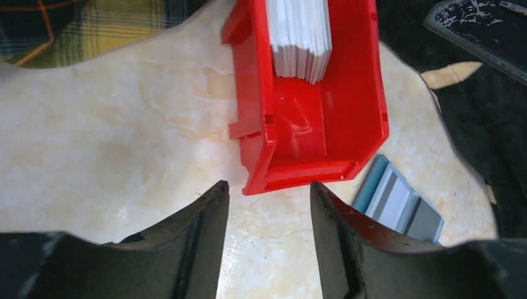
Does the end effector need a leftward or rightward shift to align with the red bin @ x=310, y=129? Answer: Right
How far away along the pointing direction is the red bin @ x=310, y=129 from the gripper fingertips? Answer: 4.8 inches
